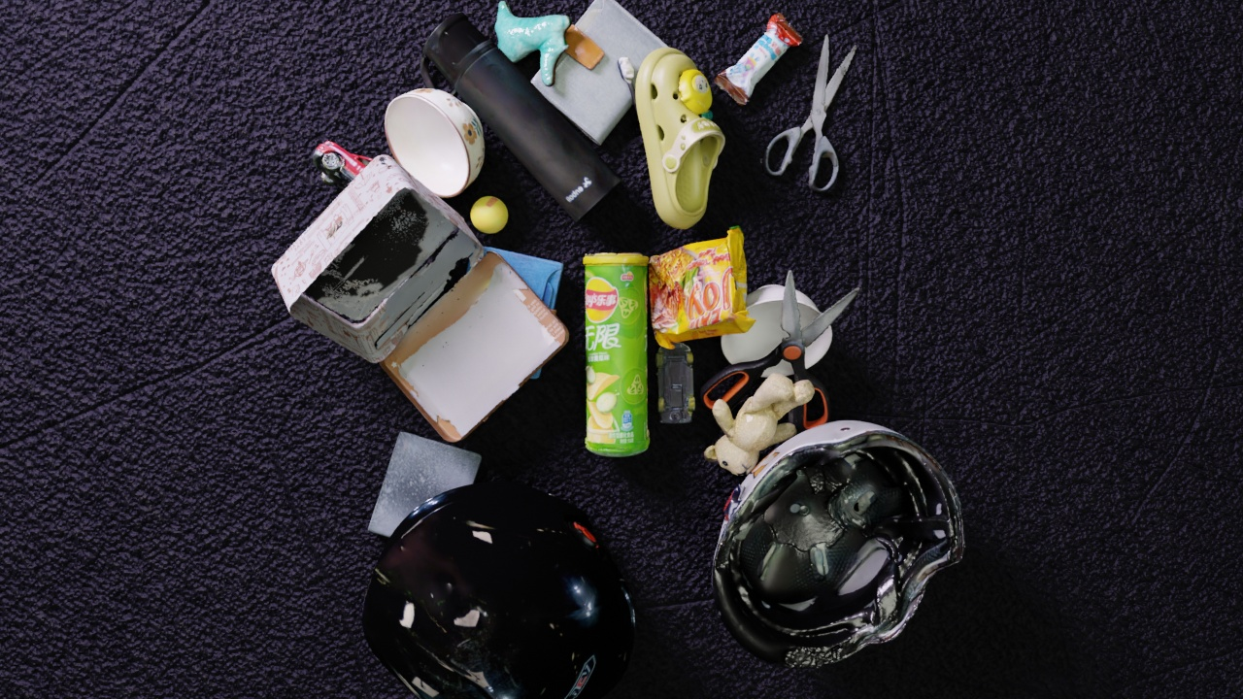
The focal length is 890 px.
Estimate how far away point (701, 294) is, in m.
0.923
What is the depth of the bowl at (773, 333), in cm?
97.9
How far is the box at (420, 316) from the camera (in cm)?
92.5
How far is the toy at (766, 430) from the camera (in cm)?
96.4
